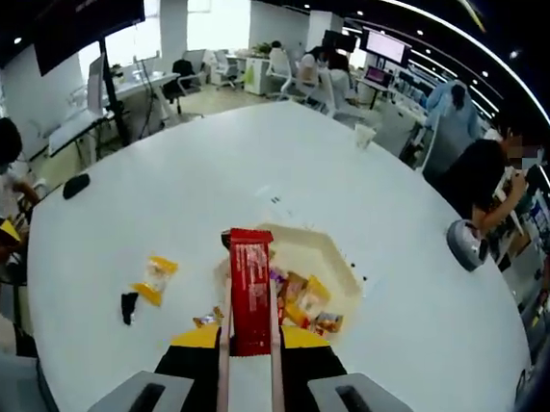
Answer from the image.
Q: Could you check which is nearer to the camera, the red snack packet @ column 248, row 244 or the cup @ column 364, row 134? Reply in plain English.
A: Comparing how far the red snack packet @ column 248, row 244 and the cup @ column 364, row 134 are from the camera, the nearer is the red snack packet.
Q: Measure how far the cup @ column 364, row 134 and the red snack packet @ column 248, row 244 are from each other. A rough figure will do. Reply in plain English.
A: Going straight from the cup @ column 364, row 134 to the red snack packet @ column 248, row 244 covers 65 cm.
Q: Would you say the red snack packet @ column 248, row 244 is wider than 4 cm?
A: No.
